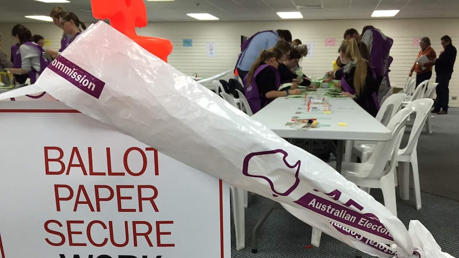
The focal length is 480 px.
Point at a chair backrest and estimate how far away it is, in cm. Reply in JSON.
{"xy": [388, 146], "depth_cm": 360.5}
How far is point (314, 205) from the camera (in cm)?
181.6
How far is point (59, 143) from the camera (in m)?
1.829
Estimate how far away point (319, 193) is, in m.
1.809
